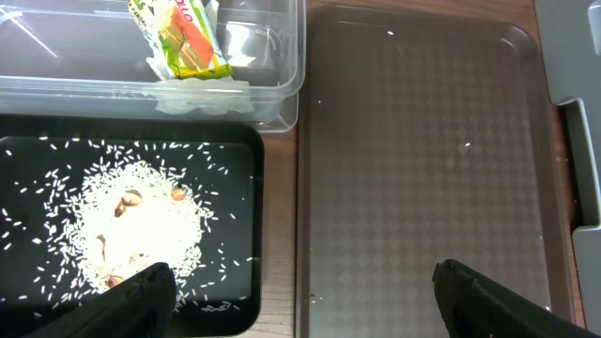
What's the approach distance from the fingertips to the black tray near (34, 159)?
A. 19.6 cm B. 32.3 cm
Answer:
A. 19.6 cm
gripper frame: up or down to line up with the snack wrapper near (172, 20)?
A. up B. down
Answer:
A. up
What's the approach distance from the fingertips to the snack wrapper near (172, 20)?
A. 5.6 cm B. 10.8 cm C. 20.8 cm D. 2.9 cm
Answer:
C. 20.8 cm
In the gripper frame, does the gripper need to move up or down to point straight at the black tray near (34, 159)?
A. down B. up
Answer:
A. down
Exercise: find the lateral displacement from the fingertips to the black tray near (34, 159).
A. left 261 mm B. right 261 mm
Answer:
A. left 261 mm
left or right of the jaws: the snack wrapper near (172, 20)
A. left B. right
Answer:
A. left
